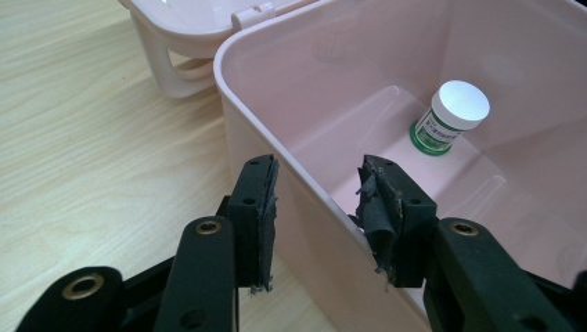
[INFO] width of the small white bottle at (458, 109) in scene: 0.032 meters
